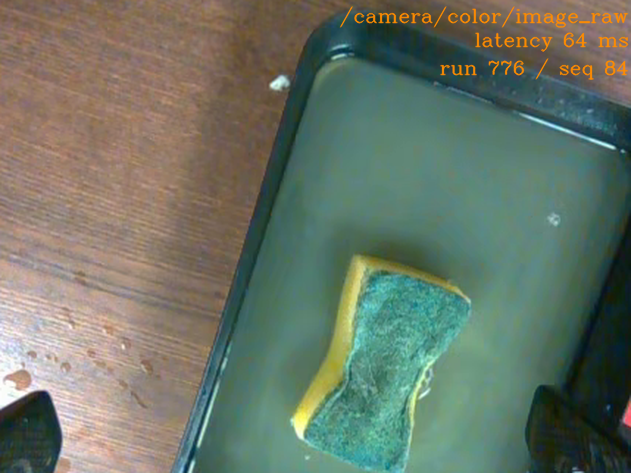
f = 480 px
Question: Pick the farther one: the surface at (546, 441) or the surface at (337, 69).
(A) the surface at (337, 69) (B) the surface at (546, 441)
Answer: A

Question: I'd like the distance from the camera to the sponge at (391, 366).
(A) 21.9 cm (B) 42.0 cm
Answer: A

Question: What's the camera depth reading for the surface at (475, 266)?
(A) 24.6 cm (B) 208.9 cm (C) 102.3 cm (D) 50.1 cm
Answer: A

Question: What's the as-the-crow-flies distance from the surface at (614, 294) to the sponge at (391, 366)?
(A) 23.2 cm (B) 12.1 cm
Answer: B

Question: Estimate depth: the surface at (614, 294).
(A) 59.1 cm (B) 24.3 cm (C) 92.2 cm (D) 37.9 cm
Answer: B

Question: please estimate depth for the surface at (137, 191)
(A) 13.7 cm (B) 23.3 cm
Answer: B

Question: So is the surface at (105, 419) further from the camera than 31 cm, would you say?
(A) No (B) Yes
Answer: A

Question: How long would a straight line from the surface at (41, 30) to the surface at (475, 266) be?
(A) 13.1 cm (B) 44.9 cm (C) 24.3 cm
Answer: C

